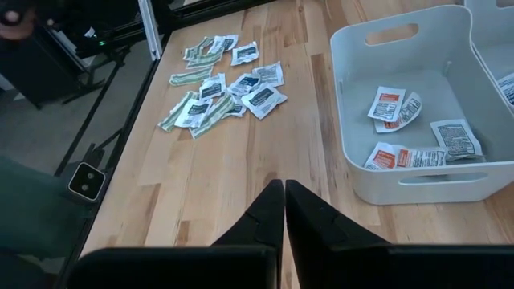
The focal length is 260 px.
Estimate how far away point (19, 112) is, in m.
2.549
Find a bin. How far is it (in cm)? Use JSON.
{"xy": [427, 63], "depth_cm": 32.1}
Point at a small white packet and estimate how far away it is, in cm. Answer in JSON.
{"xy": [455, 137], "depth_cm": 26.1}
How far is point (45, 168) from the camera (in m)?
1.890
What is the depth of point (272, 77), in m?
0.412
